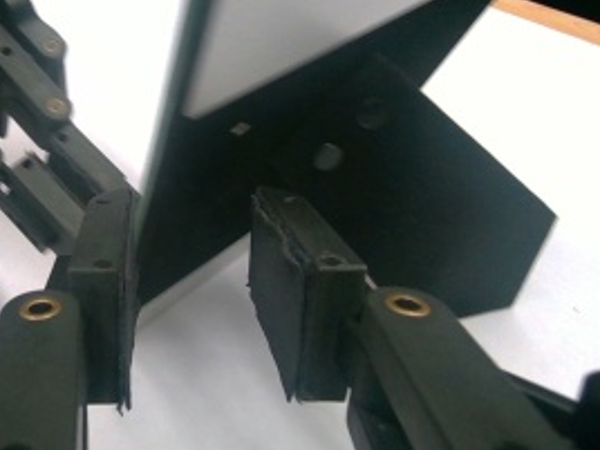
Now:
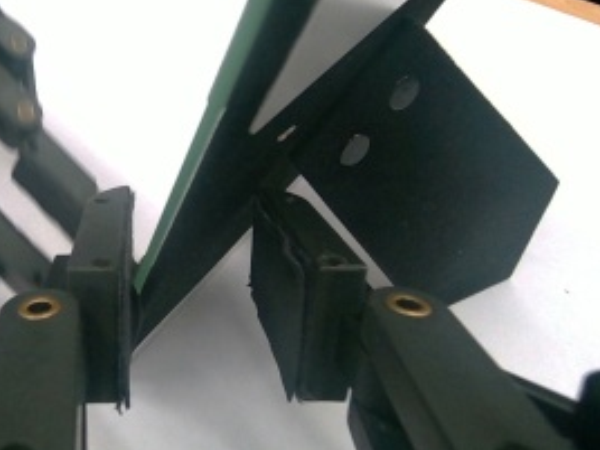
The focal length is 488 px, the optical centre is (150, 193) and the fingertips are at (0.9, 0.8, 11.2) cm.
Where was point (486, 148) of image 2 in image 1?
[468, 173]
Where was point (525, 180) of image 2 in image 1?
[515, 208]
